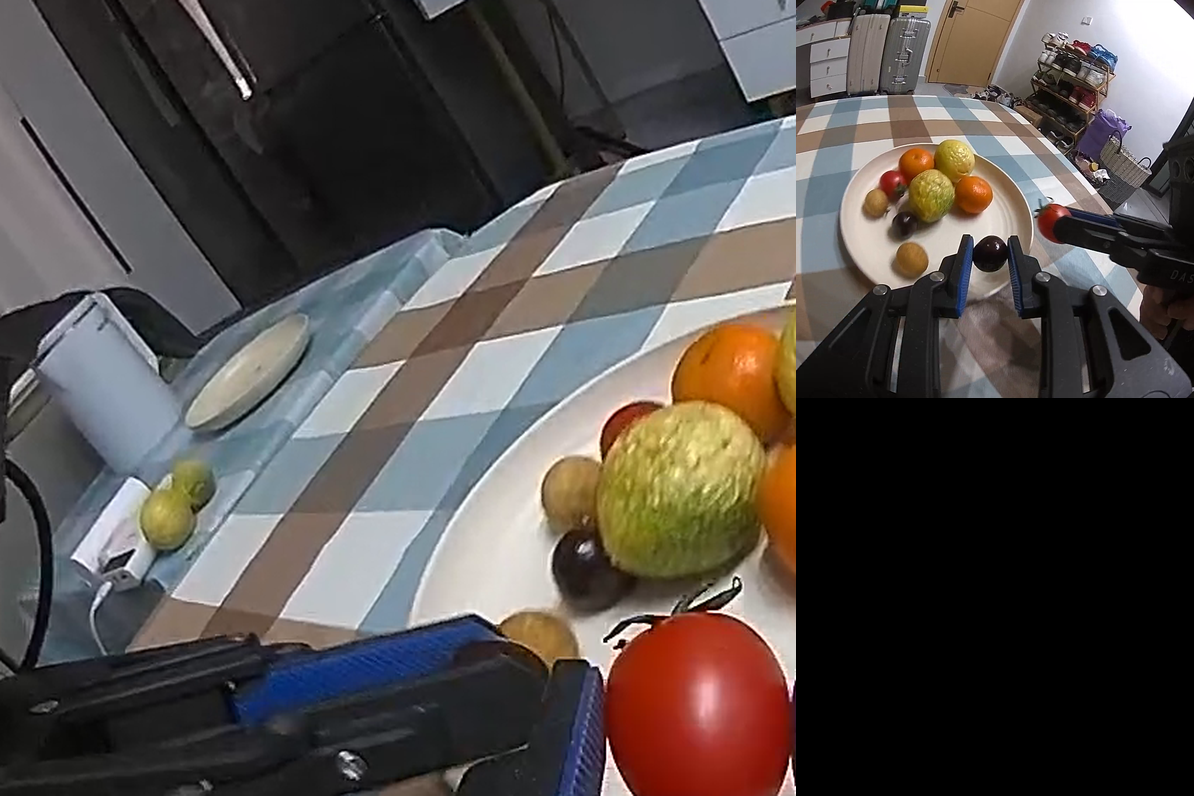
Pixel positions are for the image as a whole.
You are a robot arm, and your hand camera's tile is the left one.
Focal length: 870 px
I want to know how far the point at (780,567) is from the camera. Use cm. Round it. About 22cm.
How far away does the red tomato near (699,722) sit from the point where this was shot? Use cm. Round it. Depth: 11cm.
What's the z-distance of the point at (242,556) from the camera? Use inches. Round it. Close to 19in.
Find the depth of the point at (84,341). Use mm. Estimated at 1179mm.
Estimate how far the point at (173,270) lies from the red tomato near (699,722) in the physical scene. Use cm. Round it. Around 345cm, point to point.
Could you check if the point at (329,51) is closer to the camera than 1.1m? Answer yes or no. No.
